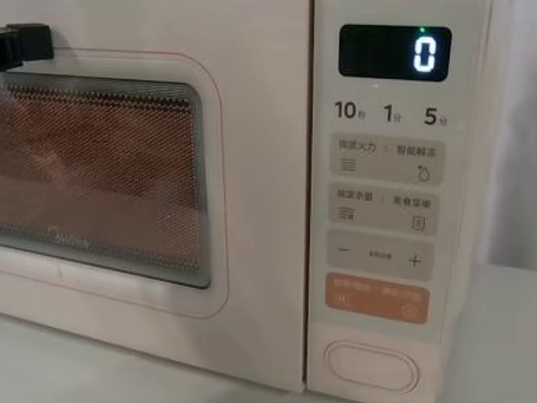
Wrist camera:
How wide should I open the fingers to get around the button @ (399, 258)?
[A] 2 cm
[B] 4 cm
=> A
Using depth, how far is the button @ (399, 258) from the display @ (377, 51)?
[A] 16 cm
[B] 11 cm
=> B
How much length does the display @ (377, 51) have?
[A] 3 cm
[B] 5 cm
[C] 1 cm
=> B
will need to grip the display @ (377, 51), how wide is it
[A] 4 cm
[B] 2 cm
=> B
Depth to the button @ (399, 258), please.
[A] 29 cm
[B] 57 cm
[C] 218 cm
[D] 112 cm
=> A
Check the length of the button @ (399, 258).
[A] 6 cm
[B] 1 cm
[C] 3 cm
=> A
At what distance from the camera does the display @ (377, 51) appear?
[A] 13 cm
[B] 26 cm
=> B
